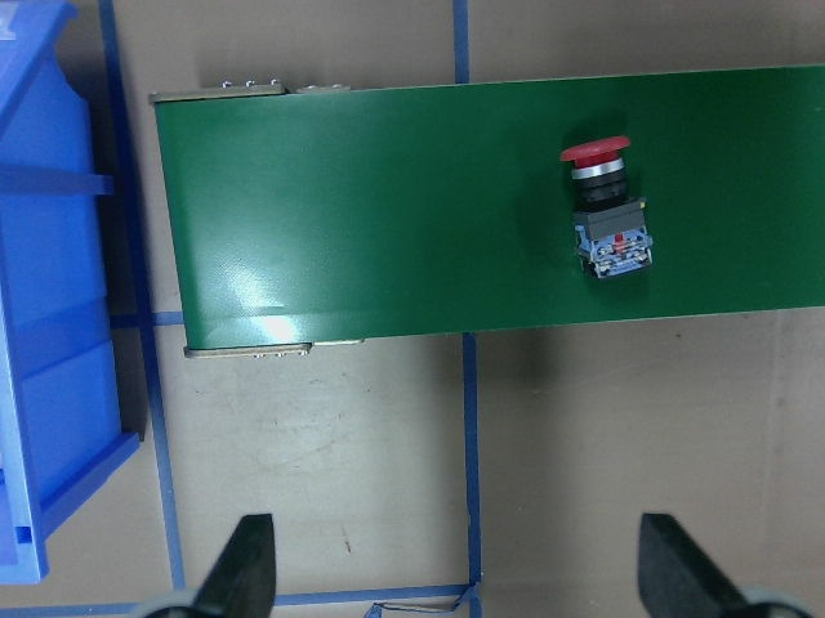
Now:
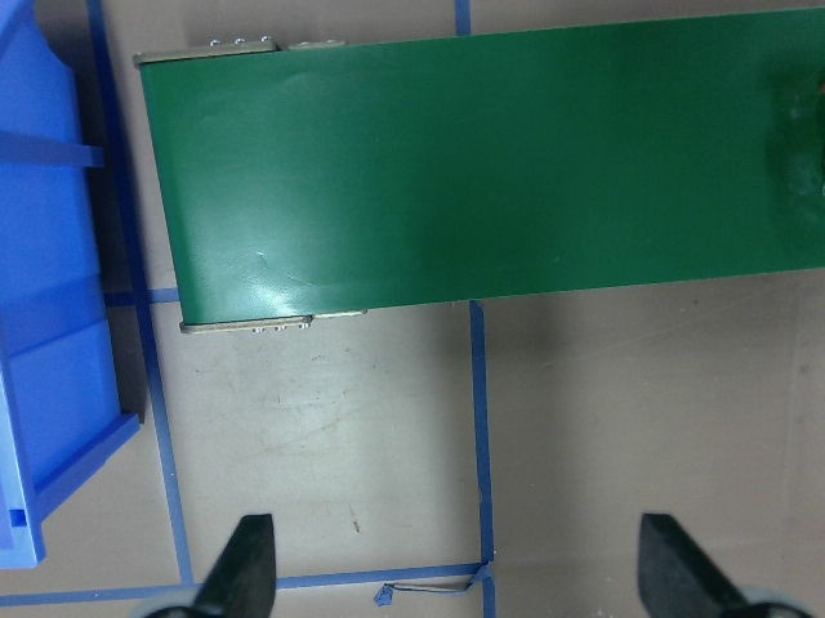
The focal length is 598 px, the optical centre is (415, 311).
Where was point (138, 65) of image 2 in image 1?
[153, 103]
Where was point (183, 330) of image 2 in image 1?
[187, 354]
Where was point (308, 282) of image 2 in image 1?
[309, 311]
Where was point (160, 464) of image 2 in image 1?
[158, 481]
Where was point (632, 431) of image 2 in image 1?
[616, 459]
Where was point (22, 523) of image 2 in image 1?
[27, 539]
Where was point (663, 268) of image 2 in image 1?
[646, 305]
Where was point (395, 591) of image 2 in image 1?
[384, 610]
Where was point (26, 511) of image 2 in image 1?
[32, 528]
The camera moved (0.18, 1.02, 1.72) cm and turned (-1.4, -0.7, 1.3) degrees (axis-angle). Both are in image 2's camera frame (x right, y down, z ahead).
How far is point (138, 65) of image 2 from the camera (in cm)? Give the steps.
In image 1: (153, 103)
Lens distortion: small
Without the rotation = (153, 103) rotated by (1.4, 0.7, -1.3) degrees = (155, 94)
Shift in y = 94 − 65 = 29 px
Pixels from centre = 94 − 311 = -217 px
Depth = (focal length × move down − pixels from centre × move ahead) / shift = (598 × 1.02 − (-217) × 1.72) / 29 = (609.96 − (-373.24)) / 29 = 983.2 / 29 = 33.9 cm
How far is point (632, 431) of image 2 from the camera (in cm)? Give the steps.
In image 1: (616, 459)
Lens distortion: small
Without the rotation = (616, 459) rotated by (1.4, 0.7, -1.3) degrees = (626, 440)
Shift in y = 440 − 431 = 9 px, too small to triangulate
Depth by eye ≈ 45.8 cm
